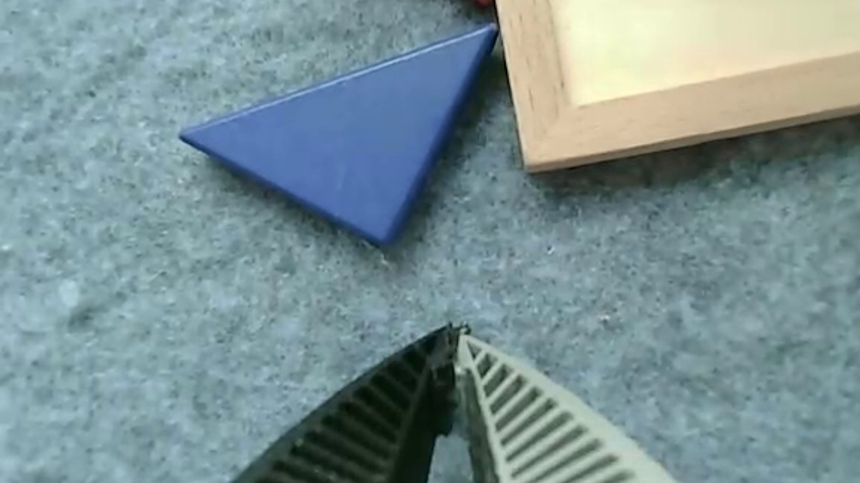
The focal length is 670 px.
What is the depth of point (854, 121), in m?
0.129
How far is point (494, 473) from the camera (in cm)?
9.2
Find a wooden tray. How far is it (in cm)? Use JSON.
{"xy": [673, 18], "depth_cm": 13.1}
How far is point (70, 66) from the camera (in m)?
0.145
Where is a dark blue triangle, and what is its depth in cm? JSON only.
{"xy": [348, 144], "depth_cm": 12.8}
